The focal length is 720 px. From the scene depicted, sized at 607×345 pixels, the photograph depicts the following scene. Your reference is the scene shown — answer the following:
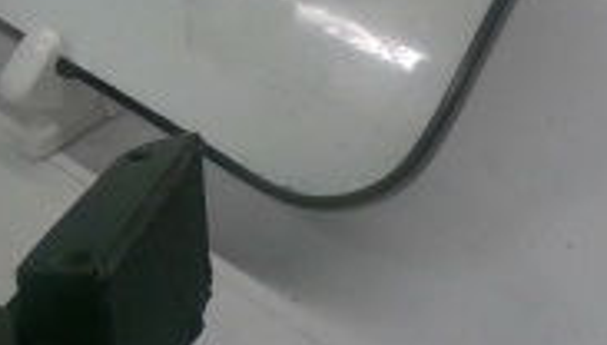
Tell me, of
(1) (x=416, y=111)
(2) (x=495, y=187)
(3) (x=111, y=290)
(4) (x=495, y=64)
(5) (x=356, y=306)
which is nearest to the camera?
(3) (x=111, y=290)

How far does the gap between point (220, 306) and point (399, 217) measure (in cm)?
5.9

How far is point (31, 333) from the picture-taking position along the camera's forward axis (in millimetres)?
73

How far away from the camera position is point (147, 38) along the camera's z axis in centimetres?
20.0

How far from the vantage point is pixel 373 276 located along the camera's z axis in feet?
0.652

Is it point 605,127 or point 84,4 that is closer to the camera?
point 84,4

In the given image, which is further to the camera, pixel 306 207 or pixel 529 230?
pixel 529 230

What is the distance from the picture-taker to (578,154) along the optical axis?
0.766 feet

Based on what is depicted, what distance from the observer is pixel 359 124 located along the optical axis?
17.4 cm

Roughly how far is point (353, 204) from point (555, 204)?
3.12 inches

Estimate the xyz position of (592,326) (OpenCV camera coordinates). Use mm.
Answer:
(78, 41, 189)

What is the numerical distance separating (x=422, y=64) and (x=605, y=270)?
0.086 m

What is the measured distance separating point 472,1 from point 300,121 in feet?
0.167

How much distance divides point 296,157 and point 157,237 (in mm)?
96

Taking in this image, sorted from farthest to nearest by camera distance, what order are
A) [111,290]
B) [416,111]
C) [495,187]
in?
[495,187], [416,111], [111,290]

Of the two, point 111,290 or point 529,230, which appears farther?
point 529,230

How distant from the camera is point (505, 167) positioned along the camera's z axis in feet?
0.748

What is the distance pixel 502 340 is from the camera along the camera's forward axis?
0.186 m

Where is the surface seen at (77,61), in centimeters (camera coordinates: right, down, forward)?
(-6.3, -3.1, 20.7)

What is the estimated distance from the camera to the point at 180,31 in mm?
196

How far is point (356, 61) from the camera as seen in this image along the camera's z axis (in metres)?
0.176

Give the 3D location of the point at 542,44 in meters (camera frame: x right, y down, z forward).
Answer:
(0.094, -0.050, 0.273)

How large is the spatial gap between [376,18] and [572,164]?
9.6 cm
